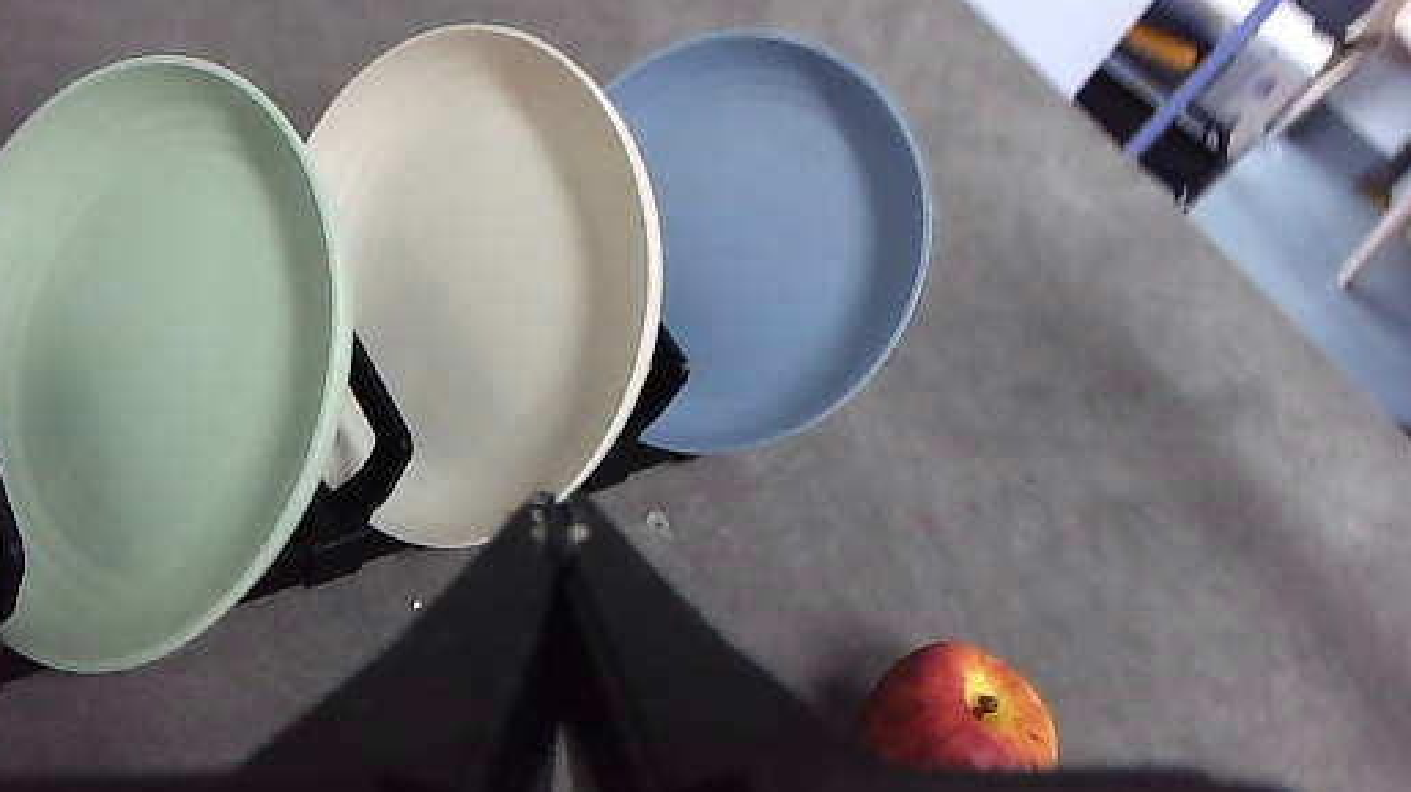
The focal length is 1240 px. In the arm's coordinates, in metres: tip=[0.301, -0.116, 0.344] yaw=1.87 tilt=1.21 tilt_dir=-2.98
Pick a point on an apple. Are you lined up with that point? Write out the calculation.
Apple: at (963, 713)
Where the gripper would land, going straight down: below the image
Error right in the image ≈ 0.258 m
Error up in the image ≈ 0.159 m
Image right, in the arm's axes = (cos(yaw), sin(yaw)) = (cos(1.87), sin(1.87)) = (-0.295, 0.956)
Image up, in the arm's axes = (-sin(yaw), cos(yaw)) = (-0.956, -0.295)
Move = error right * image right + error up * image up = 0.258 * (-0.295, 0.956) + 0.159 * (-0.956, -0.295) = (-0.228, 0.200) m
New position = tip + move = (0.301, -0.116) + (-0.228, 0.200) = (0.073, 0.084) m
Length of the move = sqrt((-0.228)^2 + 0.200^2) = 0.303 m
Lined up (within 0.02 m)? 0.303 >= 0.02, so no
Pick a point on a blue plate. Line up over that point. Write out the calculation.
Blue plate: at (771, 237)
Where the gripper would land, going straight down: below the image
Error right in the image ≈ 0.177 m
Error up in the image ≈ 0.347 m
Image right, in the arm's axes = (cos(yaw), sin(yaw)) = (cos(1.87), sin(1.87)) = (-0.295, 0.956)
Image up, in the arm's axes = (-sin(yaw), cos(yaw)) = (-0.956, -0.295)
Move = error right * image right + error up * image up = 0.177 * (-0.295, 0.956) + 0.347 * (-0.956, -0.295) = (-0.384, 0.067) m
New position = tip + move = (0.301, -0.116) + (-0.384, 0.067) = (-0.083, -0.049) m
Length of the move = sqrt((-0.384)^2 + 0.067^2) = 0.390 m
Lined up already (within 0.02 m)? 0.390 >= 0.02, so no
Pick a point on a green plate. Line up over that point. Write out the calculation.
Green plate: at (141, 349)
Where the gripper would land, going straight down: below the image
Error right in the image ≈ -0.066 m
Error up in the image ≈ 0.212 m
Image right, in the arm's axes = (cos(yaw), sin(yaw)) = (cos(1.87), sin(1.87)) = (-0.295, 0.956)
Image up, in the arm's axes = (-sin(yaw), cos(yaw)) = (-0.956, -0.295)
Move = error right * image right + error up * image up = -0.066 * (-0.295, 0.956) + 0.212 * (-0.956, -0.295) = (-0.183, -0.126) m
New position = tip + move = (0.301, -0.116) + (-0.183, -0.126) = (0.118, -0.242) m
Length of the move = sqrt((-0.183)^2 + (-0.126)^2) = 0.222 m
Lined up already (within 0.02 m)? 0.222 >= 0.02, so no
